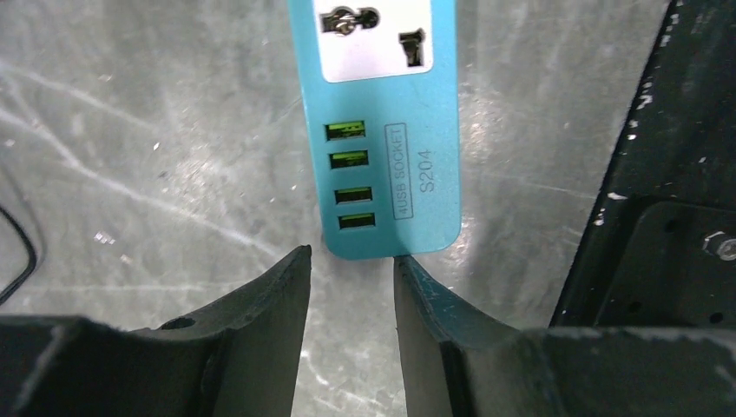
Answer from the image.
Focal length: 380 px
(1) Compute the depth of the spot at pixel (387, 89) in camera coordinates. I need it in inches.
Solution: The camera is 4.5 inches from the spot at pixel (387, 89).
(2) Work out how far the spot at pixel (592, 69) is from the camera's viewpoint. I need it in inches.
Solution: About 5.7 inches from the camera.
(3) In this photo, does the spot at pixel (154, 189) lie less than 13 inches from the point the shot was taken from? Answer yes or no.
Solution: Yes.
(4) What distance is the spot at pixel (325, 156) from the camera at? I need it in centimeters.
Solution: Maybe 12.2 centimeters.
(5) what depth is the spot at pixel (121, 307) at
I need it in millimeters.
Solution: About 175 millimeters from the camera.
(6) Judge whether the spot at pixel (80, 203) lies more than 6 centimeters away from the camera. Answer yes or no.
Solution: Yes.
